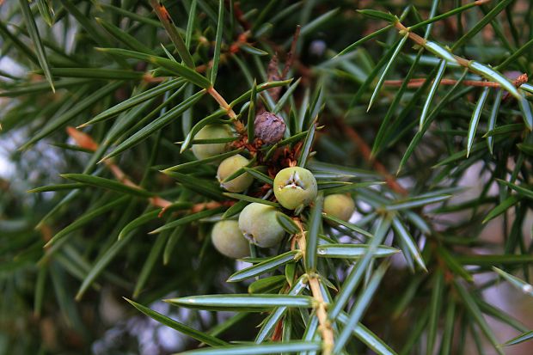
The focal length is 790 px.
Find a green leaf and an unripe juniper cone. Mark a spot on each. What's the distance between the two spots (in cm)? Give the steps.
Green leaf: at (242, 302), depth ≈ 10.2 cm
Unripe juniper cone: at (260, 225), depth ≈ 11.3 cm
Difference in the image plane ≈ 1.0 cm
Depth difference = 11.3 − 10.2 = 1.1 cm
Distance = √(difference in the image plane² + depth difference²) = √(1.0² + 1.1²) = 1.5 cm
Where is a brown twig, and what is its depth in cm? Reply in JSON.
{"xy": [371, 159], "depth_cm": 15.5}
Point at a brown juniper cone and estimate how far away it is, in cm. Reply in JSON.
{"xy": [269, 127], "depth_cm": 11.5}
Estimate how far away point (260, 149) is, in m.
0.118
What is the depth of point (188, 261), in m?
0.174
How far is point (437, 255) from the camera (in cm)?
15.1
